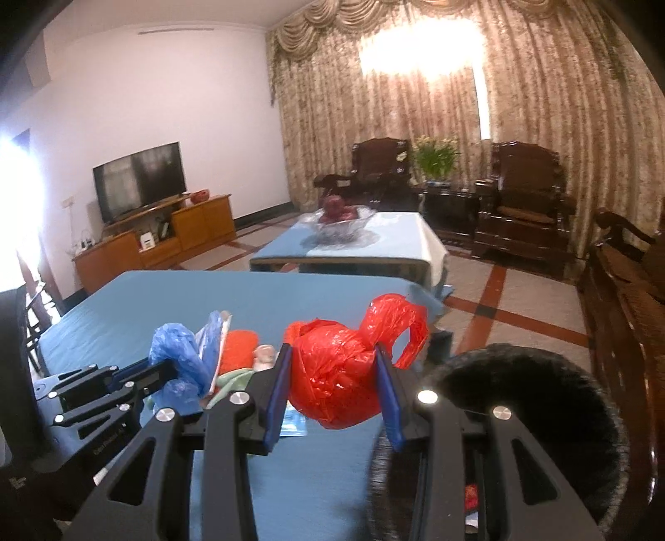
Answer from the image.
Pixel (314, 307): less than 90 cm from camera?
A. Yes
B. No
A.
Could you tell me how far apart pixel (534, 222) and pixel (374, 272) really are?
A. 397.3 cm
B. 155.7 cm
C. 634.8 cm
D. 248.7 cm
B.
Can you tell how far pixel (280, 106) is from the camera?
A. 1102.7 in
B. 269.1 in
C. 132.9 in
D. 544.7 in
C.
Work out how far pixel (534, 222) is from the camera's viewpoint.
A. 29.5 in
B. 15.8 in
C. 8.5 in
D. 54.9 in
D.
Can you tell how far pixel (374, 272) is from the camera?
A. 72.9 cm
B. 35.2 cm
A.
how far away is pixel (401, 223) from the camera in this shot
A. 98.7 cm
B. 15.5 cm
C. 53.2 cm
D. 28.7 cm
A.
